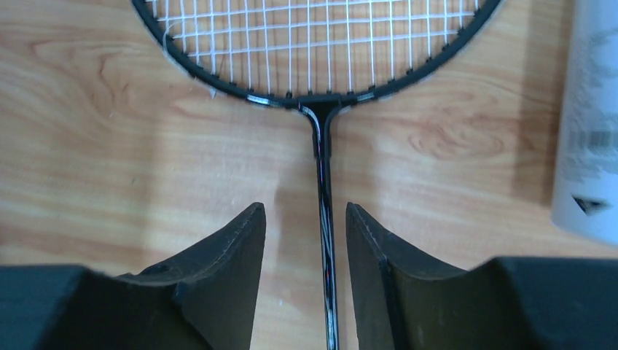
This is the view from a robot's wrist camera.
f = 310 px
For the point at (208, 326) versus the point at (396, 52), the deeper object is the point at (396, 52).
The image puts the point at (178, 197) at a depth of 0.172 m.
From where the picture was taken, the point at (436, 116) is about 0.155 m away.
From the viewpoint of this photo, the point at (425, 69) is 0.150 m away.
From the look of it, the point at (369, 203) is 0.163 m from the camera.
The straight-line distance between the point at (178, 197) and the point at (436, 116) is 0.142 m.
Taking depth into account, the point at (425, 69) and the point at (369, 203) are 0.072 m apart.
